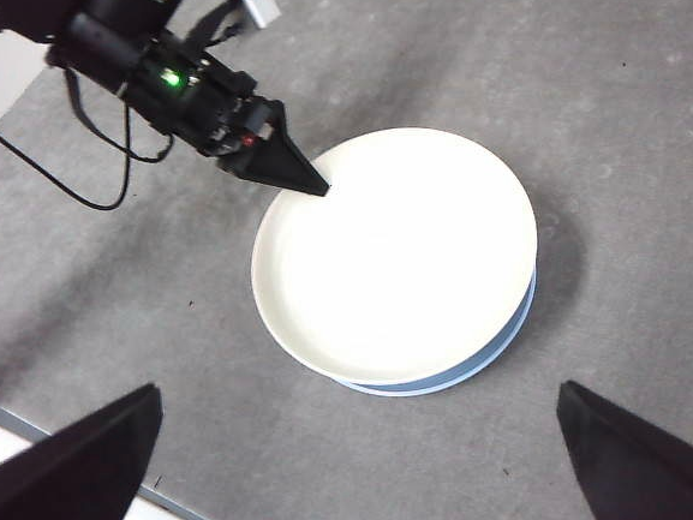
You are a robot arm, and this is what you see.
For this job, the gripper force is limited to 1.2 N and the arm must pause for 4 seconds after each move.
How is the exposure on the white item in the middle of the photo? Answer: Very bright and overexposed
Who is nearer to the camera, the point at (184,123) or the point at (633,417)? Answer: The point at (633,417)
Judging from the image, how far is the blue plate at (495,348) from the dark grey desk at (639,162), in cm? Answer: 21.3 cm
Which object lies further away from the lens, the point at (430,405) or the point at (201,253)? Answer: The point at (201,253)
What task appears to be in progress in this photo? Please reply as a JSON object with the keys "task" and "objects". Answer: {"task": "stacking or unstacking plates", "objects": ["white plate", "blue plate"]}
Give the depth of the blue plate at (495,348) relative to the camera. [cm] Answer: 36.3 cm
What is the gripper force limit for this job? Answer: 1.2 N
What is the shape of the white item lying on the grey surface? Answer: The white item is round.
